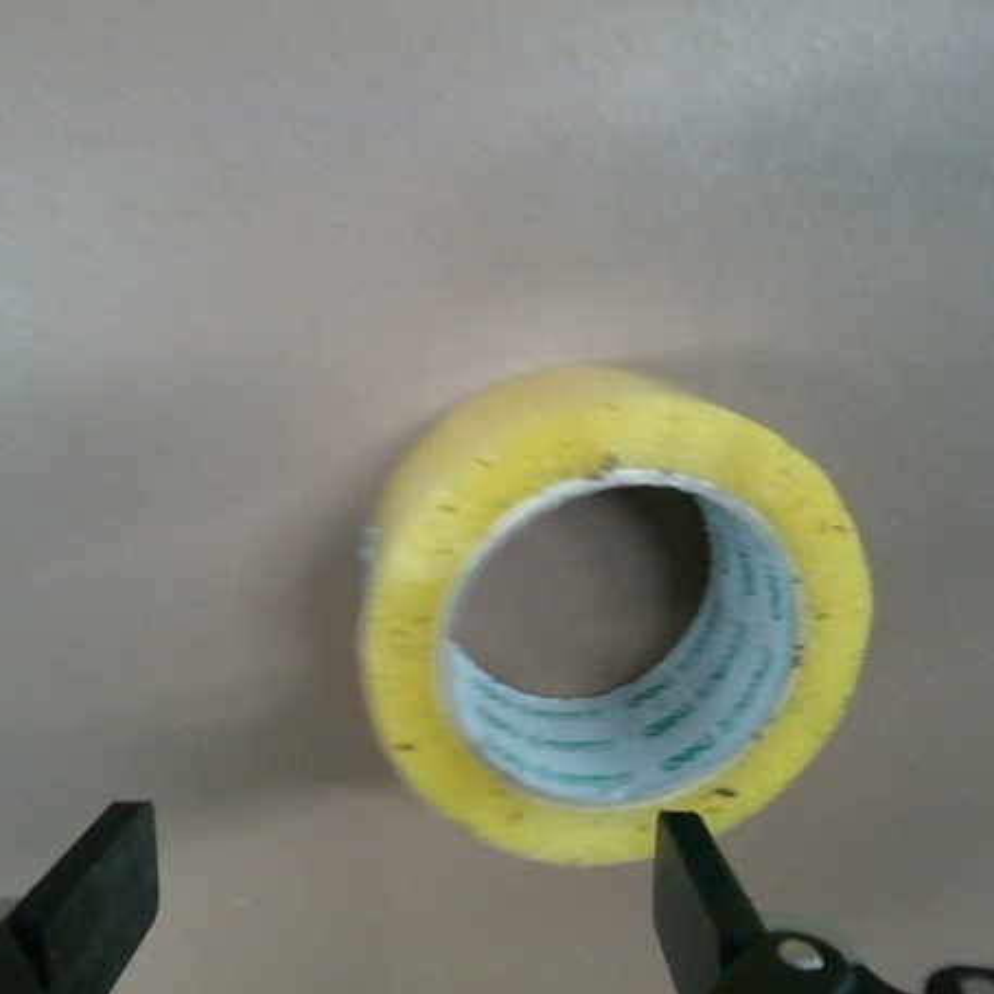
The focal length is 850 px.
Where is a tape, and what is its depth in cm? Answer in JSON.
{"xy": [557, 778], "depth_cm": 19.9}
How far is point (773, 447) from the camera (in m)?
0.168
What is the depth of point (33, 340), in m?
0.192
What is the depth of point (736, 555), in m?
0.205
